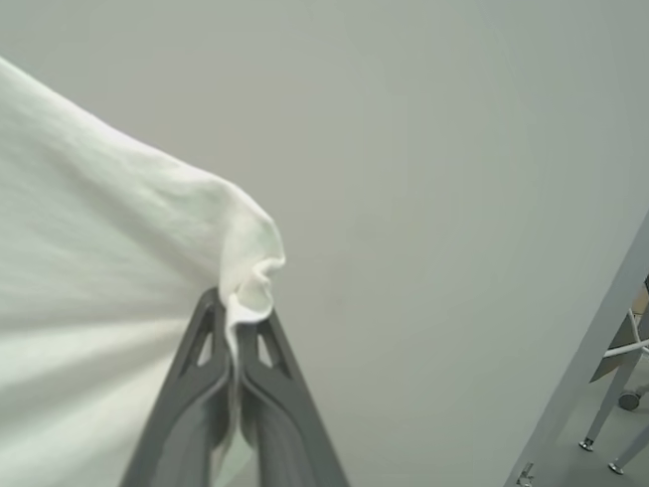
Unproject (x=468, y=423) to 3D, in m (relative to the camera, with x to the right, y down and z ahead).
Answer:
(0.163, 0.210, 0.604)

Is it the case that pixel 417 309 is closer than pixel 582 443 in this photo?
Yes

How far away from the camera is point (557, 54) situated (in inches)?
18.90

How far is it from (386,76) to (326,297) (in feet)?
0.759

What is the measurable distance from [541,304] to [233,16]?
424 millimetres

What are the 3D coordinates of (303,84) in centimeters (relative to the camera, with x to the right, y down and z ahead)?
(-2.1, -15.0, 47.2)

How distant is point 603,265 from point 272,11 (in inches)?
16.13

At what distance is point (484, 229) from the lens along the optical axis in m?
0.528

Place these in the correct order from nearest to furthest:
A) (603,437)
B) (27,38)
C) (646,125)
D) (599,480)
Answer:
(27,38), (646,125), (599,480), (603,437)

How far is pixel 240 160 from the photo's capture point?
0.489 meters

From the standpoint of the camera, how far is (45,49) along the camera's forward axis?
0.441 meters

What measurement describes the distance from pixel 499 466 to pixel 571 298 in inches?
8.87

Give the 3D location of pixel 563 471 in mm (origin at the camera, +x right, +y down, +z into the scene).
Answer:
(704, 689, 1606)

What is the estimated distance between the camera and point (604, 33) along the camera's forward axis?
0.477m

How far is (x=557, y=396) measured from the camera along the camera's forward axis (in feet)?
1.965

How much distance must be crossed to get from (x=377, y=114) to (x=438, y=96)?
0.185 ft

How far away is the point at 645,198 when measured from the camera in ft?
1.733

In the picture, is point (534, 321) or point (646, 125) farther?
point (534, 321)

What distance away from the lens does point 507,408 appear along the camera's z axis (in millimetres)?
599

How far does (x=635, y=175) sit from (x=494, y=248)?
0.452 feet

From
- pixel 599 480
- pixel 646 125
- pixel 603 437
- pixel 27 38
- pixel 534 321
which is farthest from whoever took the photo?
pixel 603 437

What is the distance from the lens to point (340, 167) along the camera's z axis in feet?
1.637

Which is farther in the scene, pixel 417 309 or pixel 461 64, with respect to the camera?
pixel 417 309
